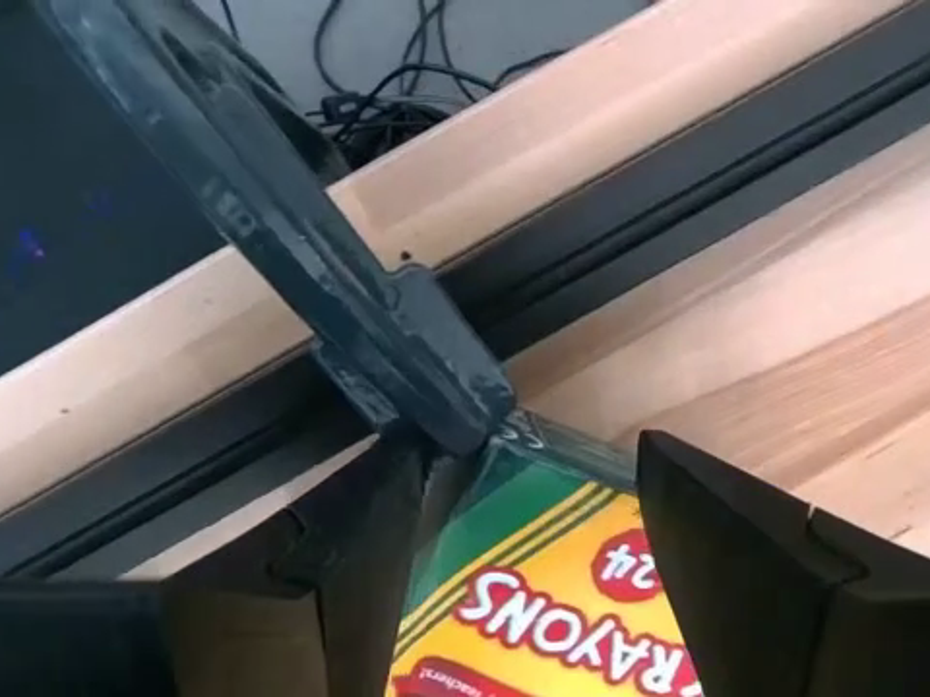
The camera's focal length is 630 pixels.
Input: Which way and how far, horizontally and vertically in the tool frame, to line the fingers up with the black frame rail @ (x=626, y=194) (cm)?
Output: 1.7 centimetres to the right; 4.4 centimetres up.
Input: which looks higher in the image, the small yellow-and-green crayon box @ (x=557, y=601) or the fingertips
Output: The fingertips.
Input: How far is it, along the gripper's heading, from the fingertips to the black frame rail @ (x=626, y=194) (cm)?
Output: Approx. 1.7 centimetres.
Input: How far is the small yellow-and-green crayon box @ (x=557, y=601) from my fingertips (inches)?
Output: Approx. 1.4 inches.
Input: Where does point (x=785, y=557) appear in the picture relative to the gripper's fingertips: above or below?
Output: Below.
